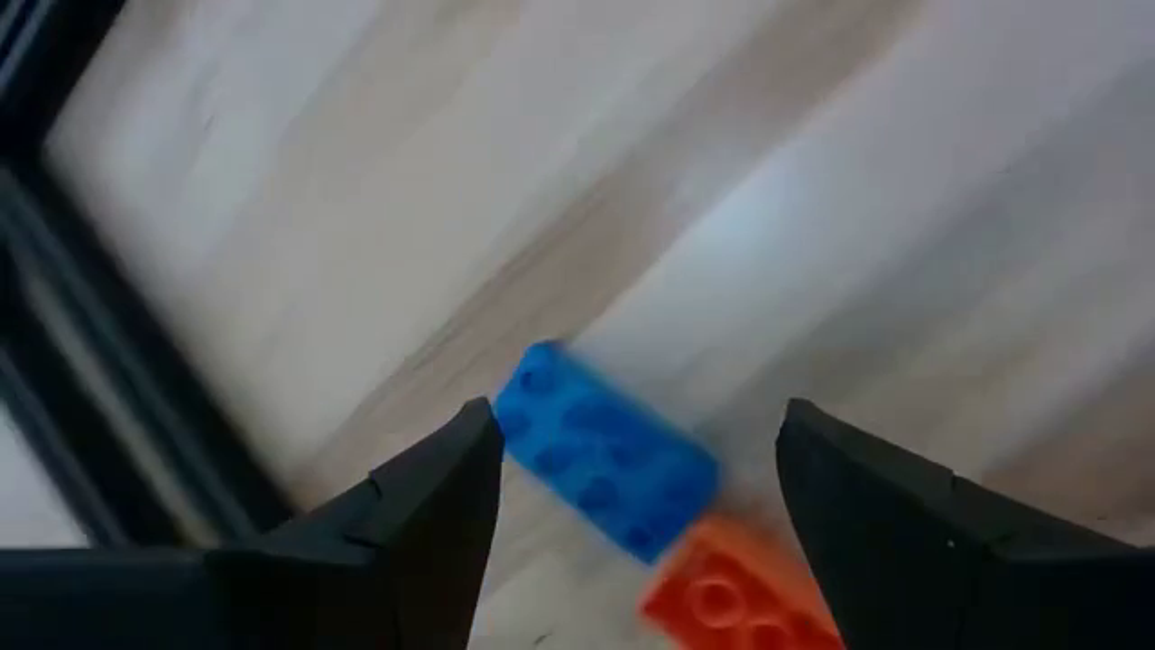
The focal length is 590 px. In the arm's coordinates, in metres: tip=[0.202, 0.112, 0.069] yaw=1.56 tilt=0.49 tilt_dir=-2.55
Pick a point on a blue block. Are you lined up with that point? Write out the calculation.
Blue block: at (591, 441)
Spot straight below the gripper: (682, 406)
Gap right in the image ≈ -0.021 m
Gap up in the image ≈ -0.007 m
Image right, in the arm's axes = (cos(yaw), sin(yaw)) = (cos(1.56), sin(1.56)) = (0.011, 1.000)
Image up, in the arm's axes = (-sin(yaw), cos(yaw)) = (-1.000, 0.011)
Move = gap right · image right + gap up · image up = -0.021 · (0.011, 1.000) + (-0.007) · (-1.000, 0.011) = (0.007, -0.021) m
Target = tip + move = (0.202, 0.112) + (0.007, -0.021) = (0.209, 0.091) m
Length of the move = √(0.007² + (-0.021)²) = 0.022 m
Lined up (within 0.02 m)? 0.022 ≥ 0.02, so no
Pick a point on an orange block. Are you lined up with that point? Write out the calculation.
Orange block: at (731, 598)
Spot straight below the gripper: (682, 406)
Gap right in the image ≈ 0.015 m
Gap up in the image ≈ -0.047 m
Image right, in the arm's axes = (cos(yaw), sin(yaw)) = (cos(1.56), sin(1.56)) = (0.011, 1.000)
Image up, in the arm's axes = (-sin(yaw), cos(yaw)) = (-1.000, 0.011)
Move = gap right · image right + gap up · image up = 0.015 · (0.011, 1.000) + (-0.047) · (-1.000, 0.011) = (0.047, 0.014) m
Target = tip + move = (0.202, 0.112) + (0.047, 0.014) = (0.249, 0.126) m
Length of the move = √(0.047² + 0.014²) = 0.049 m
Lined up (within 0.02 m)? 0.049 ≥ 0.02, so no
